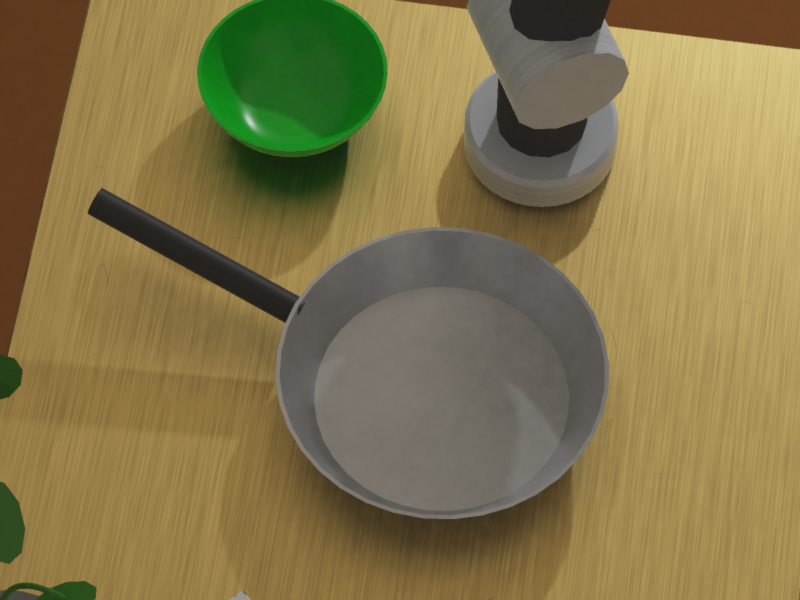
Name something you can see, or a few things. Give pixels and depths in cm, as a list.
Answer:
- bowl [292,75]: 265.1 cm

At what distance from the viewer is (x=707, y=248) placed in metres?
2.58

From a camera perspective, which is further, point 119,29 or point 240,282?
point 119,29

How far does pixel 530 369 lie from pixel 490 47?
237 millimetres

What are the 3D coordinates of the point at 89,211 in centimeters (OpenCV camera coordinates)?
(-22.7, -6.5, 251.6)

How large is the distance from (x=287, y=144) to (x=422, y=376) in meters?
0.23

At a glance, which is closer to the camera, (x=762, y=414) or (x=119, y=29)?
(x=762, y=414)

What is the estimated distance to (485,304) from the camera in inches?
100.38

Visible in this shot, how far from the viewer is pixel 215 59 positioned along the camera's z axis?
8.607ft

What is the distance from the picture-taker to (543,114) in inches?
98.16

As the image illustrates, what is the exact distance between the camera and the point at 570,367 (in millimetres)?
2516

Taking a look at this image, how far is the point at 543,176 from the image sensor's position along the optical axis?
2569 millimetres

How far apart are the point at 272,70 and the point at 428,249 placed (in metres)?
0.21

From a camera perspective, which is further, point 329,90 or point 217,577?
point 329,90

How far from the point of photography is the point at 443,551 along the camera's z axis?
2.45 m

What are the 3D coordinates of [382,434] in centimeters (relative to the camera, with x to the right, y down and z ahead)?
(-1.3, 9.7, 249.5)

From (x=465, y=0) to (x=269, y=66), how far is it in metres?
1.15

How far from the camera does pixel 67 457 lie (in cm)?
248.9
